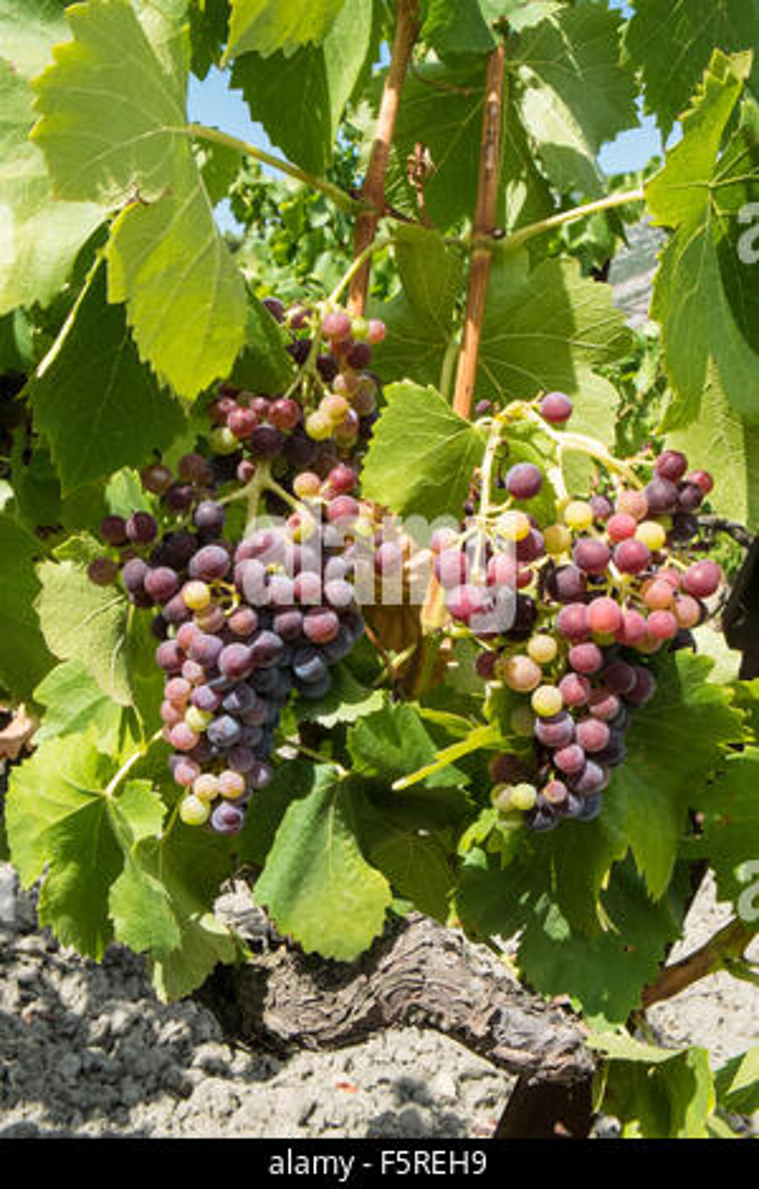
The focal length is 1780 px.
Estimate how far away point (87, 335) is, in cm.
74.2
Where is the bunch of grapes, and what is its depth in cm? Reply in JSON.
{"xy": [251, 580], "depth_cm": 69.1}
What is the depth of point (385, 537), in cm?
72.4
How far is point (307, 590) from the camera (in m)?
0.689
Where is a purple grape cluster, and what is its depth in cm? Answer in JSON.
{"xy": [580, 616], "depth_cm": 65.4}
